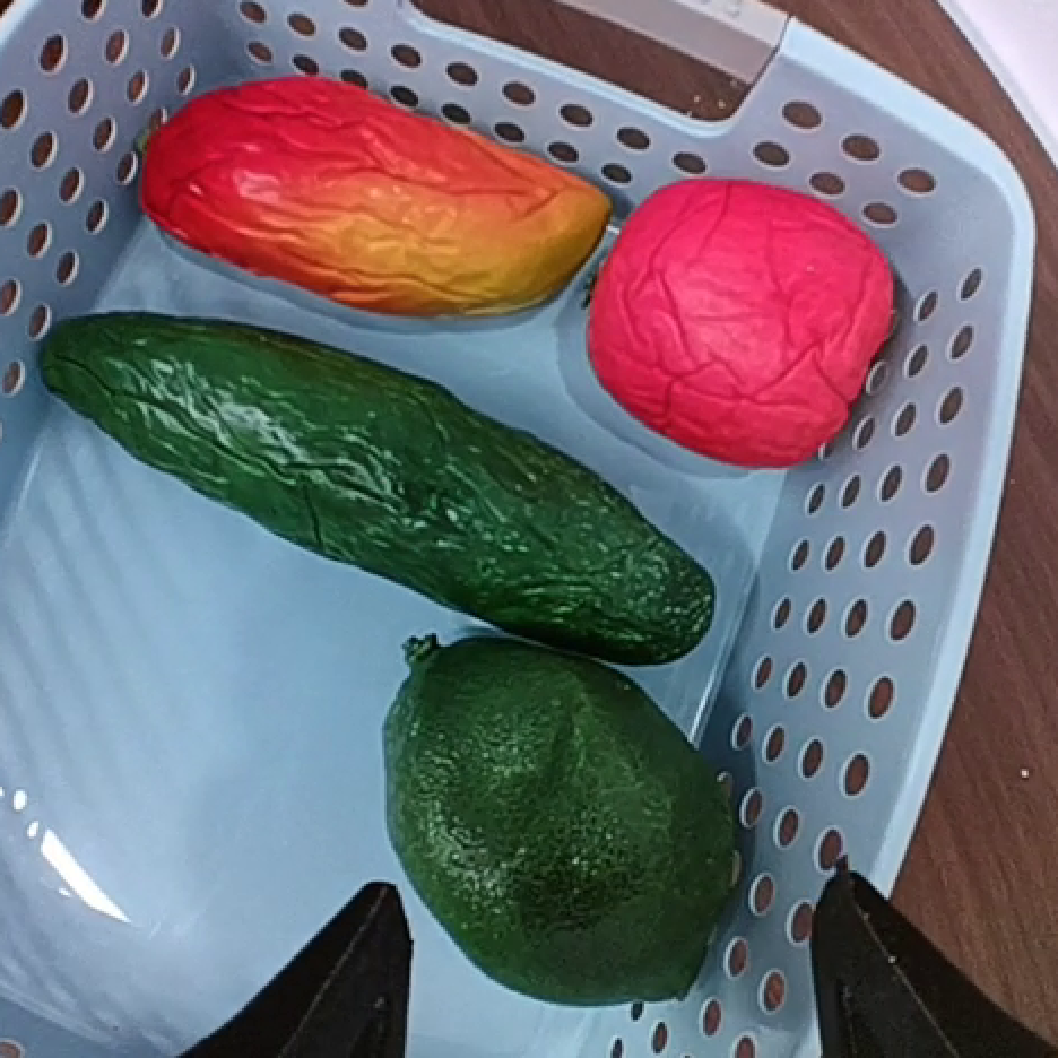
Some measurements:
Operator: To pick up the cucumber, how wide is it across? Roughly is fine.
Robot: 4cm.
Operator: How far from the cucumber near (371,484) is the light blue basket near (948,426)? Roughly is fine.
Robot: 11cm.
Operator: What's the range from the camera to the green fruit? Roughly is fine.
Robot: 13cm.
